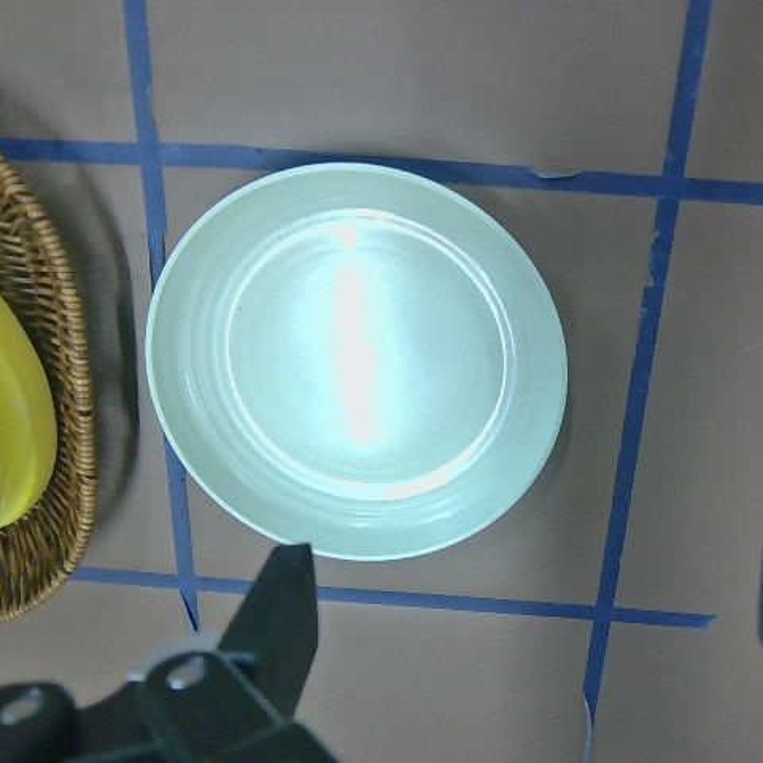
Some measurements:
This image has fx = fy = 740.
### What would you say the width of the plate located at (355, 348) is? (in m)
0.195 m

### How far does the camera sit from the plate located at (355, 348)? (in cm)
36.3 cm

